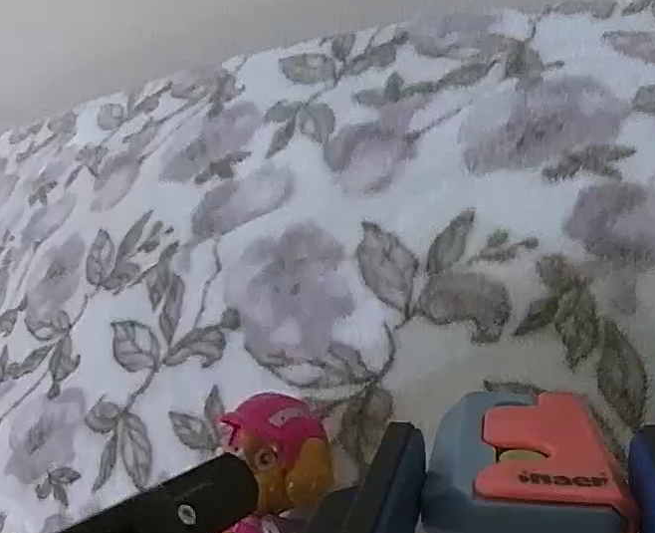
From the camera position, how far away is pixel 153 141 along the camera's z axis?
1.382 ft

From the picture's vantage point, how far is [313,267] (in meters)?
0.270

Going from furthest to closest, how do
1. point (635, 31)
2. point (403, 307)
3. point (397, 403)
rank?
1. point (635, 31)
2. point (403, 307)
3. point (397, 403)

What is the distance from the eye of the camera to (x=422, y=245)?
249 mm

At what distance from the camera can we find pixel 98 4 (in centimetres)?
49.6

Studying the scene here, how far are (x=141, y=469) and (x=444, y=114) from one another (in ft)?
0.716

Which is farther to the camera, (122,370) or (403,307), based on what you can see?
(122,370)

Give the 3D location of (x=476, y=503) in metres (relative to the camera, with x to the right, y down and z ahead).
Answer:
(0.024, 0.042, 0.099)

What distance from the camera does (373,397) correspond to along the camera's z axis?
219 millimetres

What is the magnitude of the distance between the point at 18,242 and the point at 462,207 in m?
0.372

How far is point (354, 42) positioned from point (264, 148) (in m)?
0.093

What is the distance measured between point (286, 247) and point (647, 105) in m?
0.177

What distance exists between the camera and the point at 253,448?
191 mm

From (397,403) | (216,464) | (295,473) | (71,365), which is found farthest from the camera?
(71,365)

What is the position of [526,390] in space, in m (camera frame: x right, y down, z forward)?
(0.065, 0.041, 0.193)

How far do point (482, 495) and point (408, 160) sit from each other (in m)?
0.204

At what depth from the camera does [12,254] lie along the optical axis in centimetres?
44.8

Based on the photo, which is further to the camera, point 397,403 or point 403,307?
point 403,307

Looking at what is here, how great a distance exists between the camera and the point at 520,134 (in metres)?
0.259

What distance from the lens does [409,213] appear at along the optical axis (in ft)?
0.858

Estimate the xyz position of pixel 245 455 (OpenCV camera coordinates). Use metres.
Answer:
(-0.029, 0.060, 0.191)

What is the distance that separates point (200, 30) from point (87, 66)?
0.164 meters

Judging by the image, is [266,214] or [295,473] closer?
[295,473]
